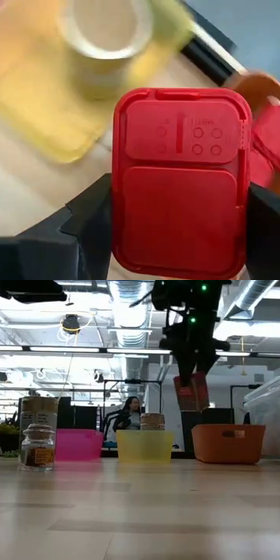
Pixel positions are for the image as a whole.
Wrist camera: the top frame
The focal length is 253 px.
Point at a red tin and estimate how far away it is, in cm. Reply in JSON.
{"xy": [180, 180], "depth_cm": 8.2}
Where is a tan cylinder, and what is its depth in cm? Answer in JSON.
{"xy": [104, 31], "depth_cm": 17.8}
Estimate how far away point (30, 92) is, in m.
0.266
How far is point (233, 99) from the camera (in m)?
0.083
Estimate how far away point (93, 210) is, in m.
0.073
